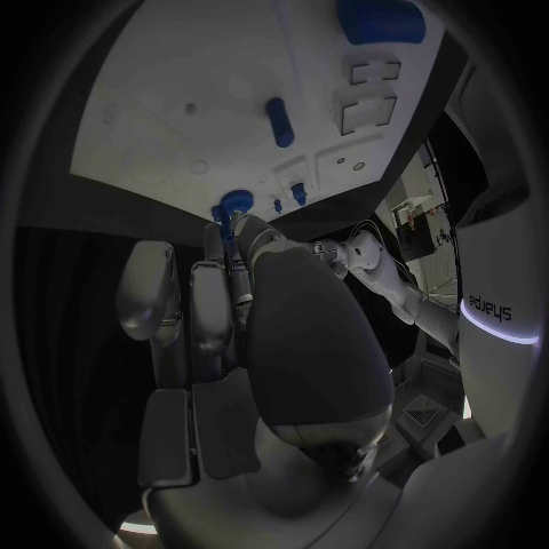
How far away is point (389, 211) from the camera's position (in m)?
1.188

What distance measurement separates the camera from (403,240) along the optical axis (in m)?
1.186

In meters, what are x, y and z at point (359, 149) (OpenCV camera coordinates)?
(0.135, -0.152, 0.182)

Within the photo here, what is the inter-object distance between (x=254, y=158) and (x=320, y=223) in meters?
0.407

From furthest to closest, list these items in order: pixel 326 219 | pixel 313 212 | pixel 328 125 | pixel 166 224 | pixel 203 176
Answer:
pixel 326 219, pixel 313 212, pixel 166 224, pixel 203 176, pixel 328 125

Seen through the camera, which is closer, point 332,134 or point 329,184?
point 332,134

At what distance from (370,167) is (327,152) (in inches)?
4.41

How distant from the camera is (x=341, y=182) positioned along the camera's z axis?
0.274 meters

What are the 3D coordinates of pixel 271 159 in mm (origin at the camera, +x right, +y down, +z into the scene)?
(1, -122, 184)

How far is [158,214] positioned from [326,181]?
0.305 meters

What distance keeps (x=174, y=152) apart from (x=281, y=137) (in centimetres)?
11.4

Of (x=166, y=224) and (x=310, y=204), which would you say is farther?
(x=310, y=204)

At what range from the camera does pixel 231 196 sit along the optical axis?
230 mm

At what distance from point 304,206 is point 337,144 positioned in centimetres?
18.5

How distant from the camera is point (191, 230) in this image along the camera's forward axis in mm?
310

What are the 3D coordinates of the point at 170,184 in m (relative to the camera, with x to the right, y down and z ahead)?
(-0.132, -0.095, 0.166)

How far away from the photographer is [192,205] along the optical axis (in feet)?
0.747

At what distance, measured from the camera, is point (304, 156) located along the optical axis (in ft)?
0.627

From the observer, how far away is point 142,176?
0.430 ft

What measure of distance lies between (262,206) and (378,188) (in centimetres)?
31.9

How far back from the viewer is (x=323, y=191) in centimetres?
29.9

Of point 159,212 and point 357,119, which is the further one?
point 159,212

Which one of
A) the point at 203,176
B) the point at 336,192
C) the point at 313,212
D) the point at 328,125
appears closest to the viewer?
the point at 328,125
